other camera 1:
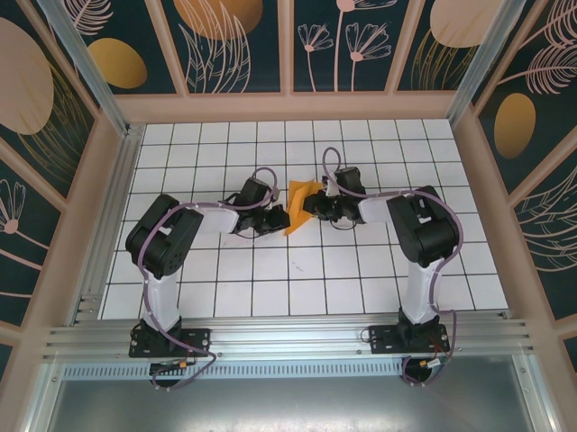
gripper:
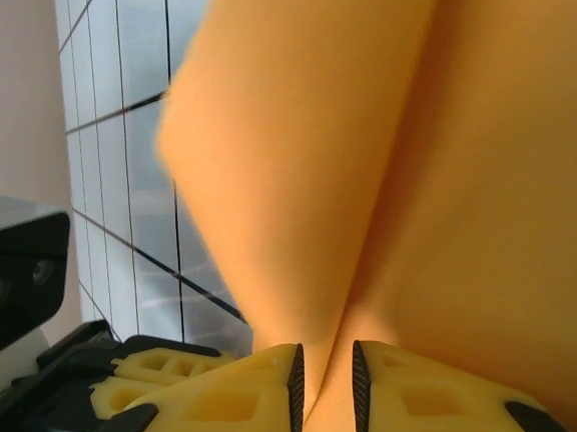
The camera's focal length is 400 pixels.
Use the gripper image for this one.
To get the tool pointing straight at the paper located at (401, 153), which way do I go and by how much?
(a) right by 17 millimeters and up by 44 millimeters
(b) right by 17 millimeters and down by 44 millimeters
a
